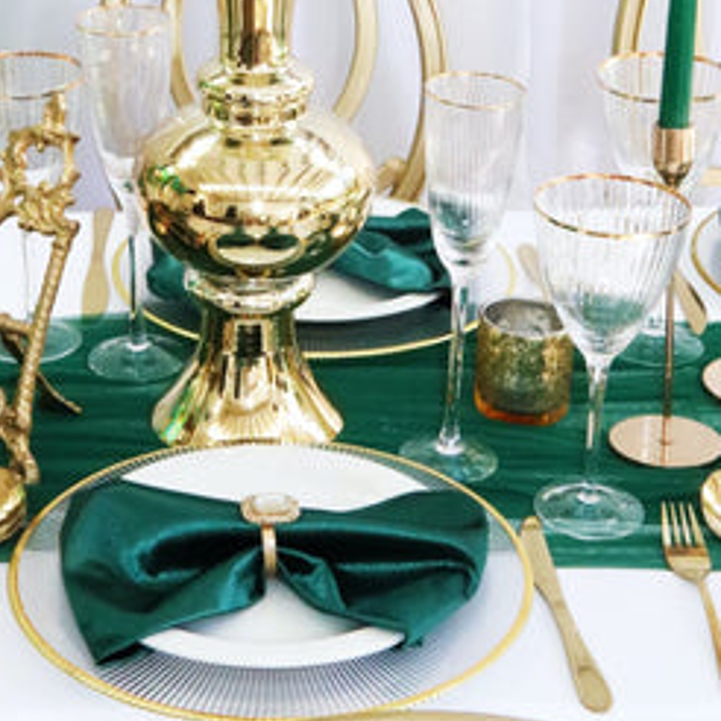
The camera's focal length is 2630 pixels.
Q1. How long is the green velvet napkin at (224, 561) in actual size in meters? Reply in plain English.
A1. I'd guess 0.25 m.

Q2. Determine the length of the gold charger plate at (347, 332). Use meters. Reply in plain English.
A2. That's around 0.28 m.

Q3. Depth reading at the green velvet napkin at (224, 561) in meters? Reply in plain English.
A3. About 1.57 m.

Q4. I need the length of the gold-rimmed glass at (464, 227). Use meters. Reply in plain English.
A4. About 0.27 m, I think.

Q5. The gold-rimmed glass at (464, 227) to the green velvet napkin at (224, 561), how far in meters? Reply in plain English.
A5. It comes to 0.32 m.

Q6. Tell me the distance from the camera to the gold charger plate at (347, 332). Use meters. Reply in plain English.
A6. 1.92 m from the camera.

